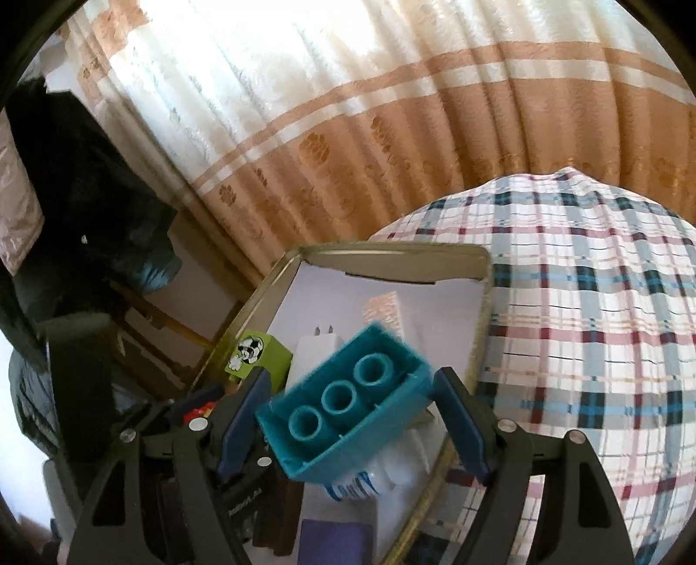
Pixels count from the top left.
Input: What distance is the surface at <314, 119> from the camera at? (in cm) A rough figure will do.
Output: It's 50 cm away.
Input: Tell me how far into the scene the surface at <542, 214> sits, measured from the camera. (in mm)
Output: I'd estimate 206 mm.
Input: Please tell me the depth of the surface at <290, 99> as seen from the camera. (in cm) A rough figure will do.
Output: Roughly 46 cm from the viewpoint.
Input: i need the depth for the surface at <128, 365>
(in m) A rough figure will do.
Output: That's 0.60 m.
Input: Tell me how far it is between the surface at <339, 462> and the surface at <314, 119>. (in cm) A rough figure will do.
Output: Looks like 63 cm.
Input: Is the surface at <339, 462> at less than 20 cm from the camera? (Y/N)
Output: Y
